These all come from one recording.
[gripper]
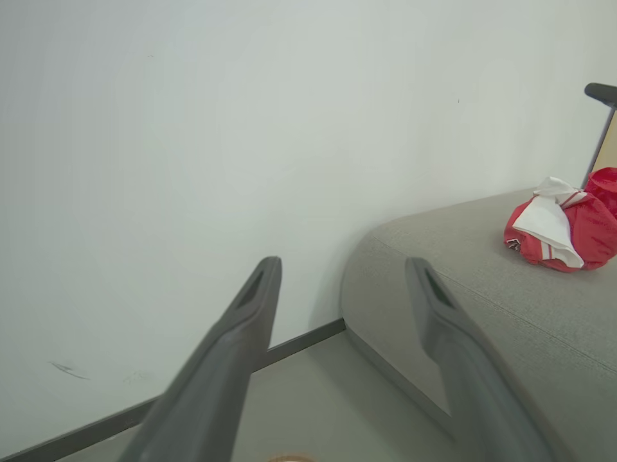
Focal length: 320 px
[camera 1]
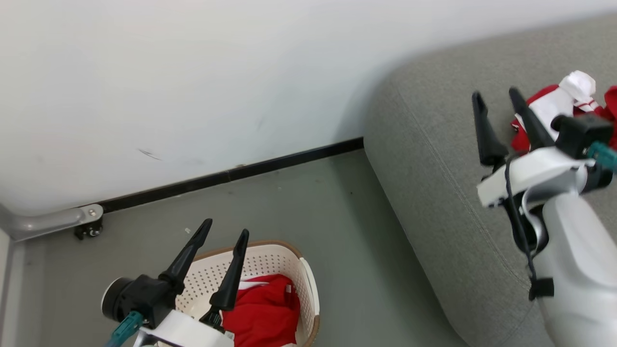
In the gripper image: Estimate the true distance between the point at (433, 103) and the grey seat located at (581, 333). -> About 0.536 m.
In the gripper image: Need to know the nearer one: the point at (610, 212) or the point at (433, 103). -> The point at (610, 212).
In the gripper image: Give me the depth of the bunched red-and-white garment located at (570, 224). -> About 0.435 m.
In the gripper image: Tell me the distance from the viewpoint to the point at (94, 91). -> About 0.388 m.
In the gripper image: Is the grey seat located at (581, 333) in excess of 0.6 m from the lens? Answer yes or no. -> No.
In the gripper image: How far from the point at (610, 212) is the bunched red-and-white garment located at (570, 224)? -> About 0.059 m.
